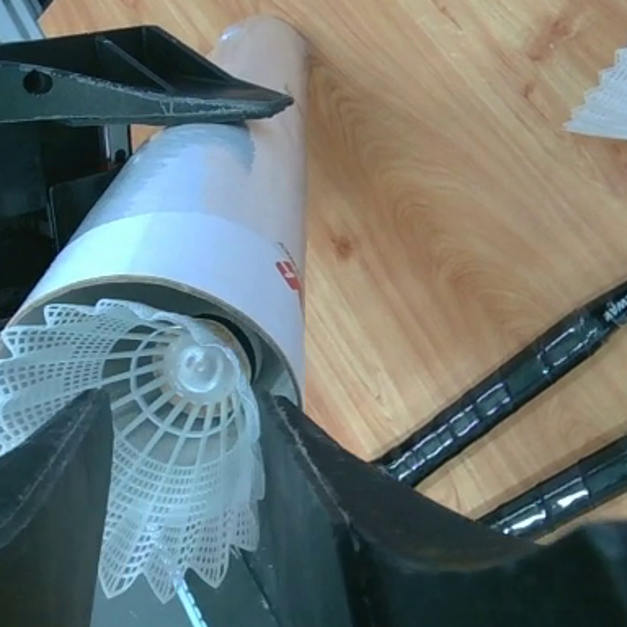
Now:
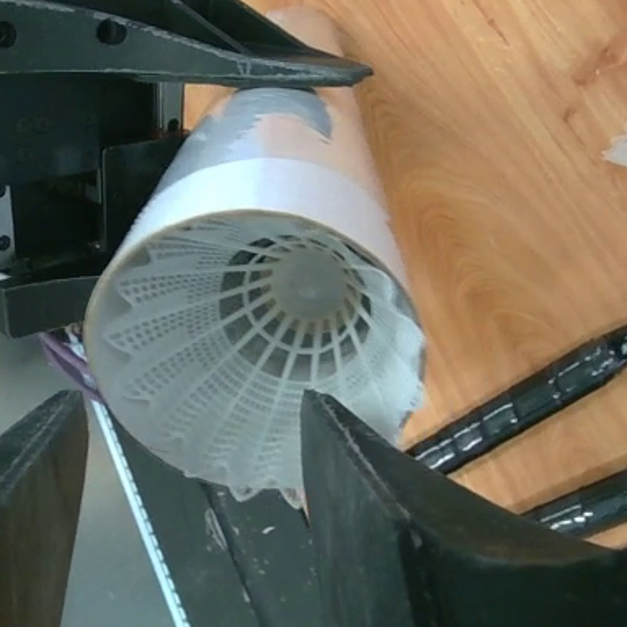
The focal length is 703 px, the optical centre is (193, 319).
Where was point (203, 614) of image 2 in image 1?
[225, 625]
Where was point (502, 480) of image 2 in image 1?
[504, 461]
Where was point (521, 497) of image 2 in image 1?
[525, 475]
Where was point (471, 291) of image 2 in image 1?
[452, 275]
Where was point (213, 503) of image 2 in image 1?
hidden
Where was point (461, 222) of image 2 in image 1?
[435, 209]
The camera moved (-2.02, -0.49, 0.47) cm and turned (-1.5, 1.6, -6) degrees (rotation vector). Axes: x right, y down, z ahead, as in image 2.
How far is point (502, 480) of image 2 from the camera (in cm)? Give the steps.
In image 1: (504, 461)
Lens distortion: small
Without the rotation = (504, 461) rotated by (1.5, -1.6, 6) degrees = (464, 471)
Parallax in x = 464 - 502 = -38 px
Pixels from centre = 464 - 193 = 271 px
Depth = (focal length * move right - pixels from centre * move ahead) / parallax = (703 * (-2.02) - 271 * 0.47) / (-38) = (-1420.06 - 127.37) / (-38) = -1547.43 / (-38) = 40.7 cm
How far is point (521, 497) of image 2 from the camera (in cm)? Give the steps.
In image 1: (525, 475)
Lens distortion: small
Without the rotation = (525, 475) rotated by (1.5, -1.6, 6) degrees = (483, 486)
Parallax in x = 483 - 521 = -38 px
Pixels from centre = 483 - 193 = 290 px
Depth = (focal length * move right - pixels from centre * move ahead) / parallax = (703 * (-2.02) - 290 * 0.47) / (-38) = (-1420.06 - 136.3) / (-38) = -1556.36 / (-38) = 41.0 cm
